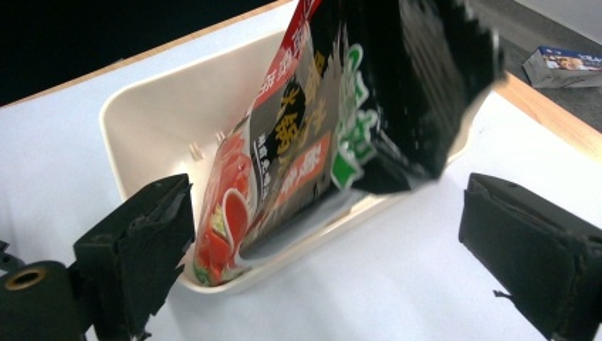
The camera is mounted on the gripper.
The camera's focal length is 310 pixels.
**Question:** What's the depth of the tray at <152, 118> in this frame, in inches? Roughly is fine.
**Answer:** About 9 in

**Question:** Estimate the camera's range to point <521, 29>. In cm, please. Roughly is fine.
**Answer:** About 136 cm

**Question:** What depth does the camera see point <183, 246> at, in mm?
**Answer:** About 83 mm

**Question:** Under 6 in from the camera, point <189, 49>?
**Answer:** Nope

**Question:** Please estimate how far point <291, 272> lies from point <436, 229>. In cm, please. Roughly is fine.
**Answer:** About 12 cm

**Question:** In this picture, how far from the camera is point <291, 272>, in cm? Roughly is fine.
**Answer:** About 23 cm

